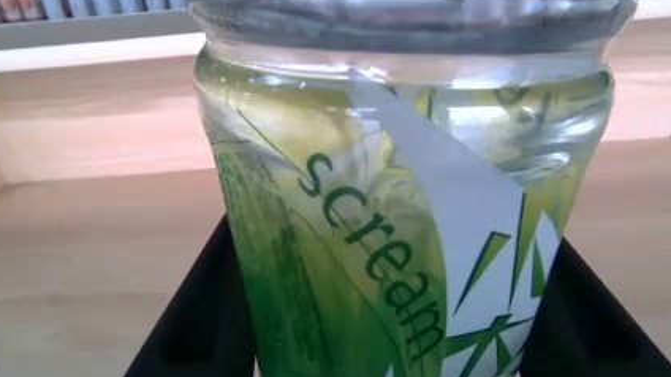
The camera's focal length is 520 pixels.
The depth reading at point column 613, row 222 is 404 mm.
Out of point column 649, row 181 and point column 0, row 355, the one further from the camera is point column 649, row 181.
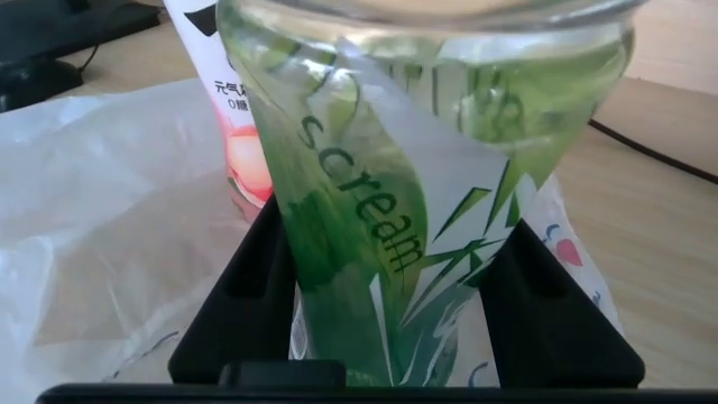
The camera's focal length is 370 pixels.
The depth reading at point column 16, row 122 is 228 mm.
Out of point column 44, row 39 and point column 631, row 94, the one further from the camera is point column 44, row 39.
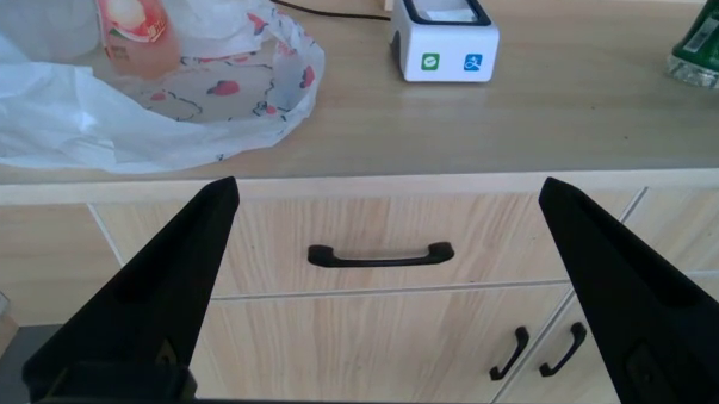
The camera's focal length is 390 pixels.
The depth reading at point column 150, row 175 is 268 mm.
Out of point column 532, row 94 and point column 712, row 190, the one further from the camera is point column 532, row 94.
